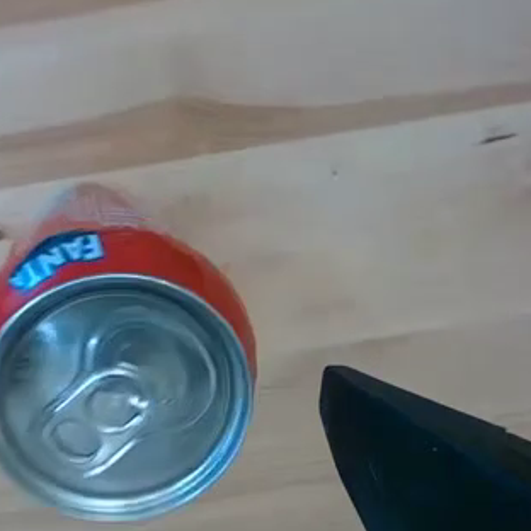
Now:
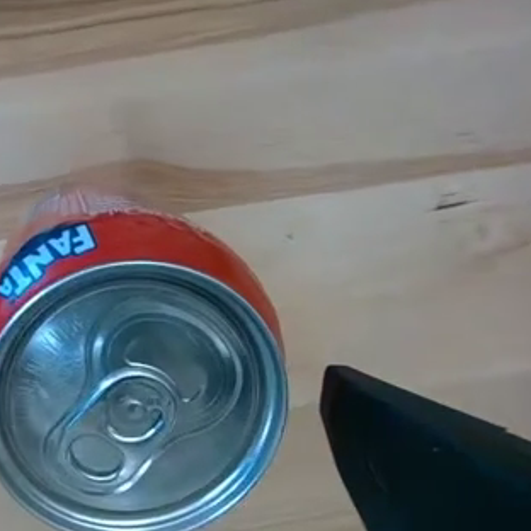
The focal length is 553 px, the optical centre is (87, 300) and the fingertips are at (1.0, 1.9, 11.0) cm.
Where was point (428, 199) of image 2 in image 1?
[474, 133]
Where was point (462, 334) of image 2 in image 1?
[507, 269]
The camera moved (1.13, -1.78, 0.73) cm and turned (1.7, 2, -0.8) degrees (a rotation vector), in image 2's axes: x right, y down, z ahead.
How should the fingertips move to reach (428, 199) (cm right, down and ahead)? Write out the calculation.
Match in image 1: (474, 133)
Lens distortion: small
Without the rotation = (474, 133) rotated by (-1.7, -2, 0.8) degrees = (445, 159)
Shift in y = 159 - 199 = -40 px
Pixels from centre = 159 - 300 = -141 px
Depth = (focal length · move down - pixels from centre · move ahead) / shift = (553 · (-1.78) - (-141) · 0.73) / (-40) = (-984.34 - (-102.93)) / (-40) = -881.41 / (-40) = 22.0 cm
Right of the camera = (x - centre x) · depth / focal length = (428 - 87) · 22.0 / 553 = 13.6 cm
Down from the camera = (y - centre y) · depth / focal length = (199 - 300) · 22.0 / 553 = -4.0 cm
Offset = (right, down, depth) - fingertips = (13.6, -4.0, 22.0) - (1.0, 1.9, 11.0) = (12.6, -5.9, 11.0) cm
Between the fingers? no
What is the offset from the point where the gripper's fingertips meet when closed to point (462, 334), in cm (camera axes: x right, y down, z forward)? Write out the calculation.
Match in image 1: (507, 269)
Lens distortion: small
Without the rotation = (507, 269) rotated by (-1.7, -2, 0.8) degrees = (477, 292)
Shift in y = 292 - 334 = -42 px
Pixels from centre = 292 - 300 = -8 px
Depth = (focal length · move down - pixels from centre · move ahead) / shift = (553 · (-1.78) - (-8) · 0.73) / (-42) = (-984.34 - (-5.84)) / (-42) = -978.5 / (-42) = 23.3 cm
Right of the camera ≈ 16.0 cm
Down from the camera ≈ 1.5 cm
Offset = (right, down, depth) - fingertips = (16.0, 1.5, 23.3) - (1.0, 1.9, 11.0) = (15.0, -0.4, 12.3) cm
Between the fingers? no
